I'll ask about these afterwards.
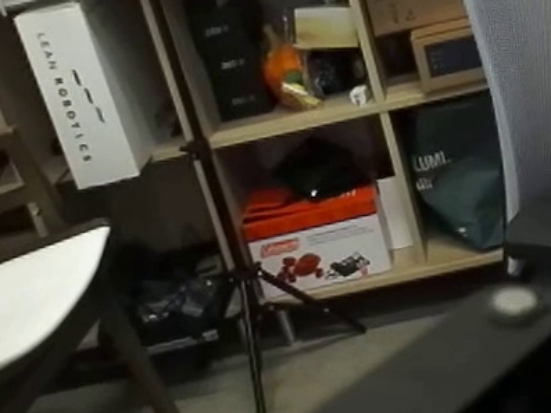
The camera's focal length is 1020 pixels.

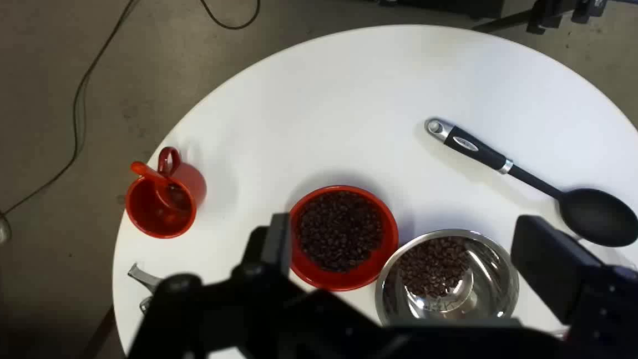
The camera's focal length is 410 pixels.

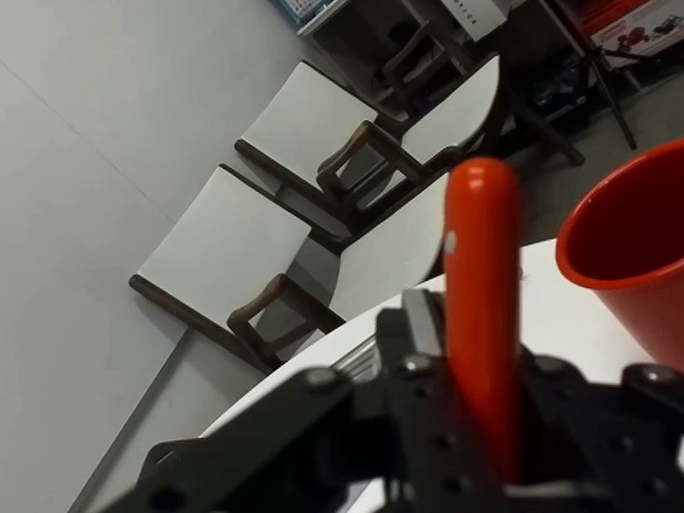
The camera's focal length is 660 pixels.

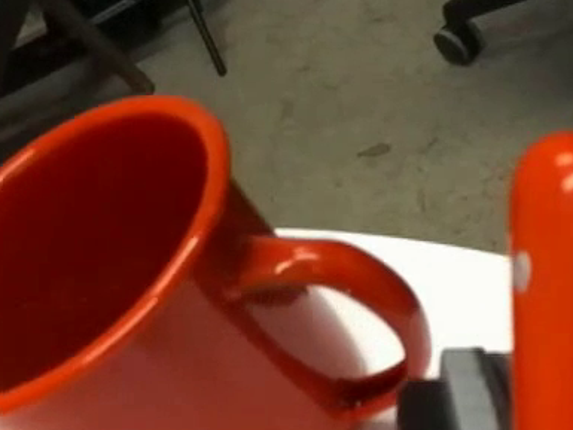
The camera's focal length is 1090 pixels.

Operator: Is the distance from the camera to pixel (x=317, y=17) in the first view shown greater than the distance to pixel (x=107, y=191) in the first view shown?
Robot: no
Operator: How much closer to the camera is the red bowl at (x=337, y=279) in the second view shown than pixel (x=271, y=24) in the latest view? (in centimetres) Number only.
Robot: 158
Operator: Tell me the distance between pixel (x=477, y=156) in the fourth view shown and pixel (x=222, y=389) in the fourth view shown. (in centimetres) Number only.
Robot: 135
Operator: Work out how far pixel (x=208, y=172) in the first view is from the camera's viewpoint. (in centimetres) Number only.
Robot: 208
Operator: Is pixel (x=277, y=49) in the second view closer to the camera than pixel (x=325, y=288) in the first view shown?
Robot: yes
